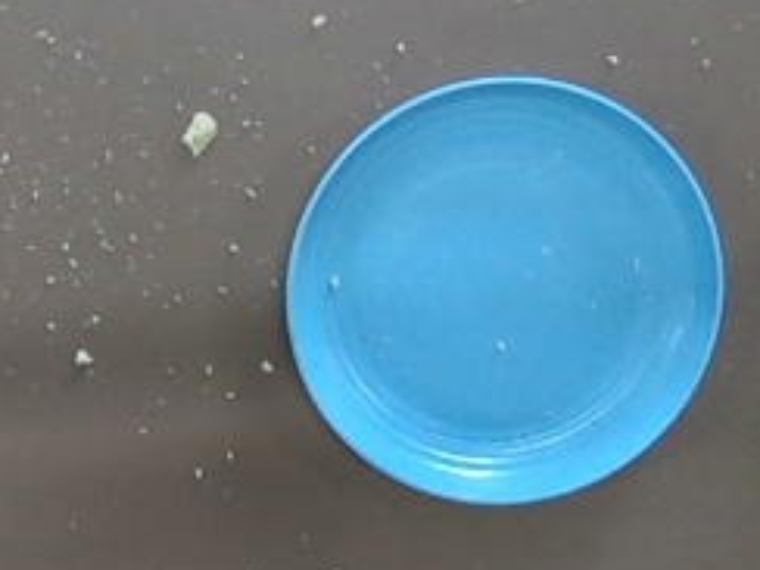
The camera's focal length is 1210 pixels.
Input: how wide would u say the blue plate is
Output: 197 mm.
